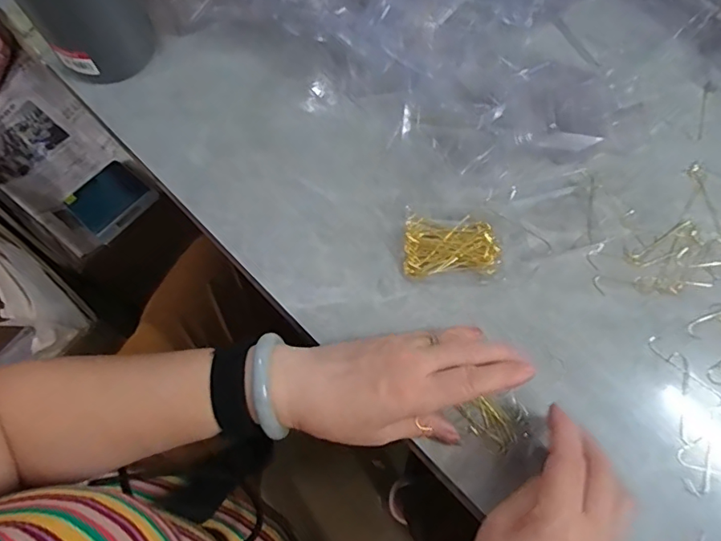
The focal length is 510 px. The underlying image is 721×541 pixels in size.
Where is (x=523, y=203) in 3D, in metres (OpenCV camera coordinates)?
(0.131, -0.054, 0.410)

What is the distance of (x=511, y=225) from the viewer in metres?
0.40

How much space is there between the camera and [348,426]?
0.32m

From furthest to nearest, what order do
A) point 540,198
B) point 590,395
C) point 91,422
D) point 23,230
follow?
point 23,230, point 540,198, point 590,395, point 91,422

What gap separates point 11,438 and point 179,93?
0.952 feet

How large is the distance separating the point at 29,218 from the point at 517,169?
75.1 cm

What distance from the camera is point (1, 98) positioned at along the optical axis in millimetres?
865

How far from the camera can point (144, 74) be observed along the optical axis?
448 mm

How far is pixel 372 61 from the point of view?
17.05 inches

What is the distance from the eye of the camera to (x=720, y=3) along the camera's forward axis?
0.46 m

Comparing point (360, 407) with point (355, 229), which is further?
point (355, 229)

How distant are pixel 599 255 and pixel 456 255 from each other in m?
0.12

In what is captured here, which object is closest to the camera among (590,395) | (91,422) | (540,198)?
(91,422)

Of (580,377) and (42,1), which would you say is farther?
(42,1)

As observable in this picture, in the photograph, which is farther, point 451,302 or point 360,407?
point 451,302

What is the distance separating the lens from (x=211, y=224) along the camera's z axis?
39.5cm

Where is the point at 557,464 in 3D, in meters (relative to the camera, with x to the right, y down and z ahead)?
(0.113, 0.111, 0.293)

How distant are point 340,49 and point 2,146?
69.6 cm

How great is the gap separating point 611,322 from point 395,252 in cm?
16.8

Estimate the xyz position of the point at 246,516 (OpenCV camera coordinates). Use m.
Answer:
(-0.096, 0.206, 0.429)

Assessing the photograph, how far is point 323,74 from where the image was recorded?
0.44 meters

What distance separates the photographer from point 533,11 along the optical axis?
44.9 cm

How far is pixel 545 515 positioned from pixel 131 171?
0.75 meters
